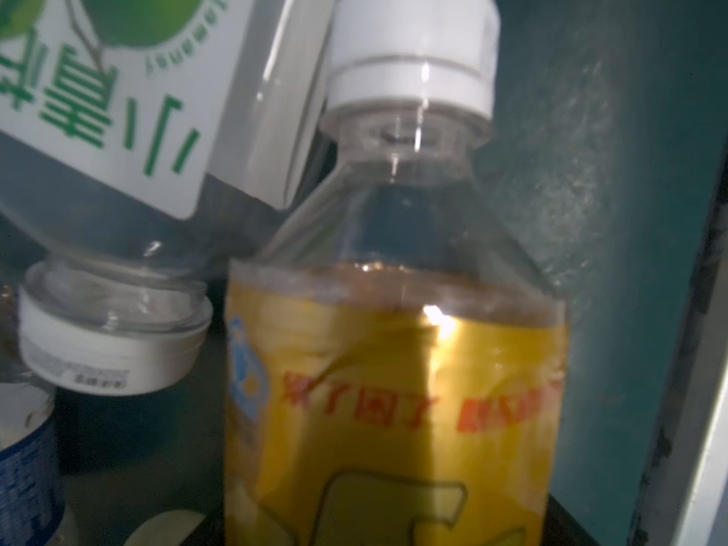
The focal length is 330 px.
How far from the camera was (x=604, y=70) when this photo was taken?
0.087m

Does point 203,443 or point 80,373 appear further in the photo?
point 203,443

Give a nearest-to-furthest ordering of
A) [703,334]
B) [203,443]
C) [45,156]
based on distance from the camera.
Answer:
[45,156] → [703,334] → [203,443]

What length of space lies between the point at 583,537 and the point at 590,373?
4.6 cm

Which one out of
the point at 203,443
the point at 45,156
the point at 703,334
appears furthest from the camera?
the point at 203,443

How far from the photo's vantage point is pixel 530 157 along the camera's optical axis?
0.092 meters

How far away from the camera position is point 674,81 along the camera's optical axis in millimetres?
85

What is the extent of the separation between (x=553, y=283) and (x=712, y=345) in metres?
0.048

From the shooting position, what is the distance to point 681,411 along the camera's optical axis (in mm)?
92

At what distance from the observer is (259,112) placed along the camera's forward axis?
0.231 ft

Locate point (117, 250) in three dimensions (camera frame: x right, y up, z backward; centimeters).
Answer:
(-5.3, 0.4, -7.4)

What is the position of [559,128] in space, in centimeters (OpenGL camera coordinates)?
(5.2, 3.5, -9.0)

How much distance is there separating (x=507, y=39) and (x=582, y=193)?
0.042 meters

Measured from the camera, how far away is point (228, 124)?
0.067 m

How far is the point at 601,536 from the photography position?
0.100 metres

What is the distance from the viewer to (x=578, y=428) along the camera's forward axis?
0.097 metres

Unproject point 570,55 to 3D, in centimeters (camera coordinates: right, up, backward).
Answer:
(5.3, 5.1, -8.8)

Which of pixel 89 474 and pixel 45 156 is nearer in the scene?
pixel 45 156

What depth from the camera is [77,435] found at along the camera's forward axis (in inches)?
5.06

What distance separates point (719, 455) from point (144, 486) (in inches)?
7.90

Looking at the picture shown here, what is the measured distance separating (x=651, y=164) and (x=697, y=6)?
0.033 metres

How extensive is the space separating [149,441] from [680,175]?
7.42 inches

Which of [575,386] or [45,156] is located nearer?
[45,156]
